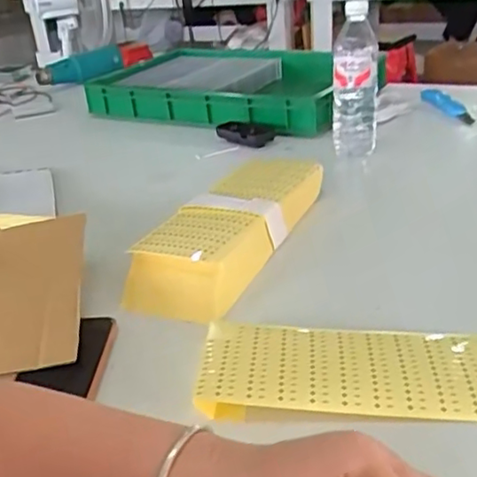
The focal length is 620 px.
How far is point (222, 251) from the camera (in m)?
0.741
